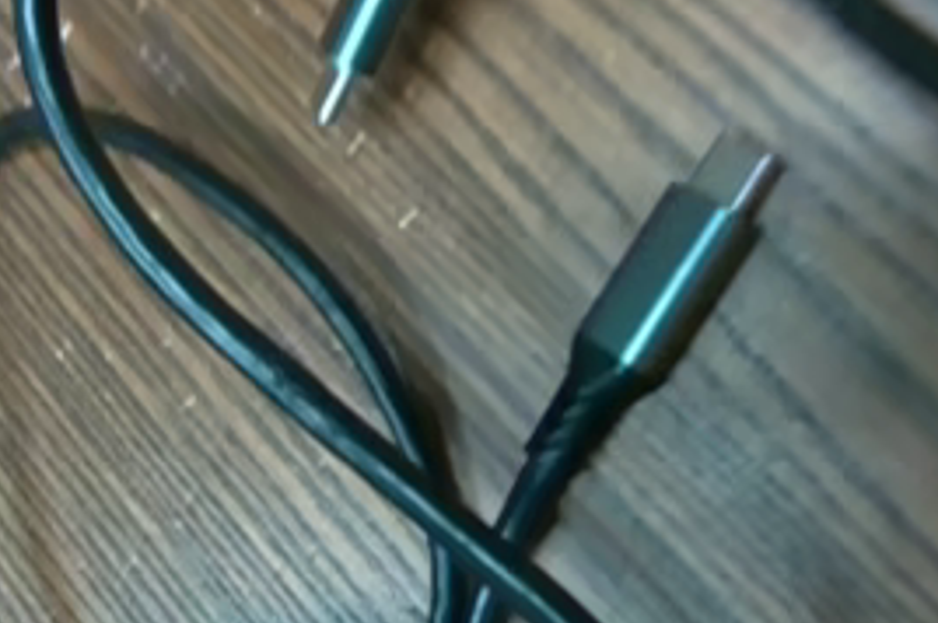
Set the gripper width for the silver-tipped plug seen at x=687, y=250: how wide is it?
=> About 0.011 meters.
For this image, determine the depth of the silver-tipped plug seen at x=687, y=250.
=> About 0.127 meters.
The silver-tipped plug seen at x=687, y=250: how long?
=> About 0.030 meters.
